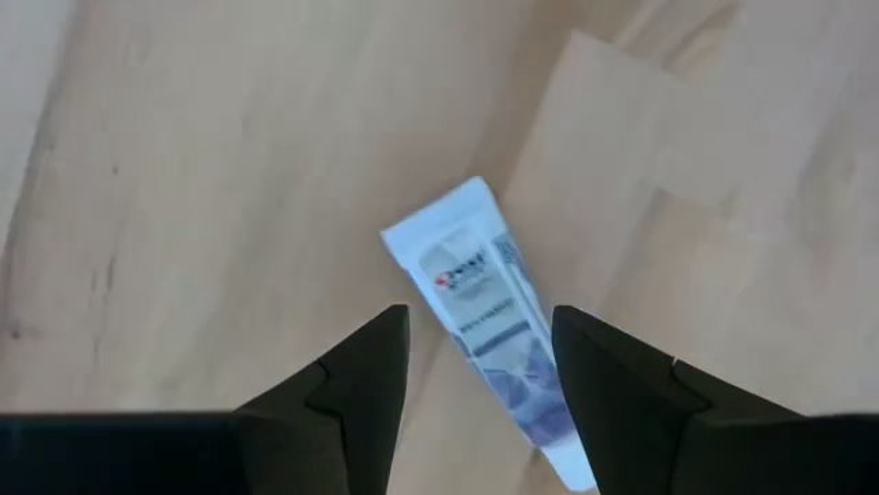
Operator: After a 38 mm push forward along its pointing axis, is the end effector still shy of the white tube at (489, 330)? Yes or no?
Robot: no
